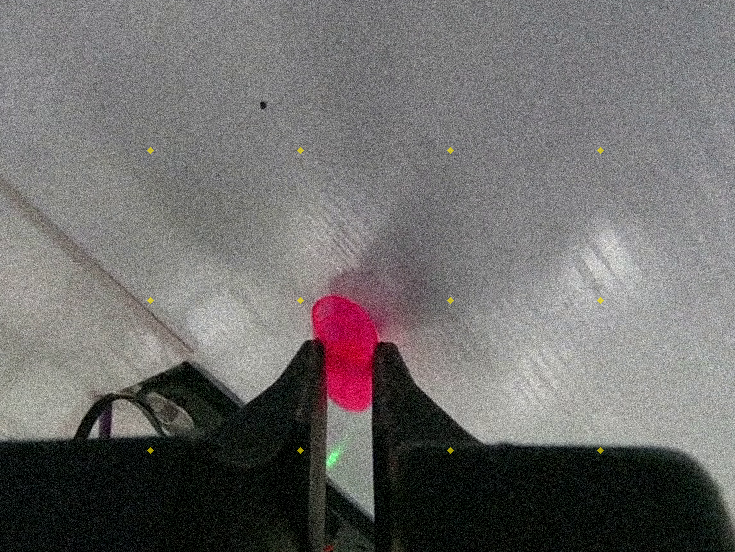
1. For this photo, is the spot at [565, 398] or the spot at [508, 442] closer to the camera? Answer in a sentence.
When the spot at [565, 398] and the spot at [508, 442] are compared by distance to the camera, the closer is the spot at [565, 398].
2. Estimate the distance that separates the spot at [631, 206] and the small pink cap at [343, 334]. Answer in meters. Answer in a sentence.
The spot at [631, 206] and the small pink cap at [343, 334] sit about 0.084 m from each other.
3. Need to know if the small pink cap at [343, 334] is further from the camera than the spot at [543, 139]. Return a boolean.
true
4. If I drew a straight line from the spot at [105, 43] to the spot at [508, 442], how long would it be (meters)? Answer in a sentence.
The straight-line distance between the spot at [105, 43] and the spot at [508, 442] is 0.164 m.
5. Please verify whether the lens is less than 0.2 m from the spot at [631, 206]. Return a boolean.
true
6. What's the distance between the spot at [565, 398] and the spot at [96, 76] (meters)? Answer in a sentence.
The spot at [565, 398] and the spot at [96, 76] sit about 0.154 m from each other.
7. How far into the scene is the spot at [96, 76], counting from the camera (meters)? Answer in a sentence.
Along the camera's viewing axis, the spot at [96, 76] is 0.133 m out.
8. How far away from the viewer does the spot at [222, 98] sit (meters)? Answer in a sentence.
From the lens, the spot at [222, 98] is about 0.121 m away.
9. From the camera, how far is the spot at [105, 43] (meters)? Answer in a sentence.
The z-distance from the camera to the spot at [105, 43] is 0.124 m.
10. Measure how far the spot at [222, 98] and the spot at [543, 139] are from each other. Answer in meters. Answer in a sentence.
Going straight from the spot at [222, 98] to the spot at [543, 139] covers 0.074 m.
